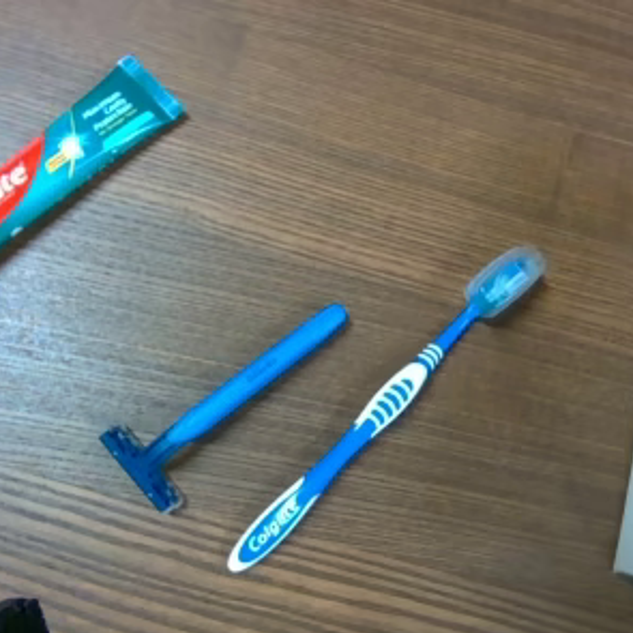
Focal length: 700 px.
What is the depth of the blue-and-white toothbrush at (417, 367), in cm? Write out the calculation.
Real span ≈ 18.6 cm
Edges: (228, 561), (535, 249)
Apparent span = sqrt((535 - 228)^2 + (561 - 249)^2) = 438 px
Depth = focal length * real span / apparent span = 700 * 18.6 / 438 = 29.7 cm
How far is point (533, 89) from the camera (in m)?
0.34
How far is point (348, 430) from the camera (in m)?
0.29
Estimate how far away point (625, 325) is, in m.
0.33
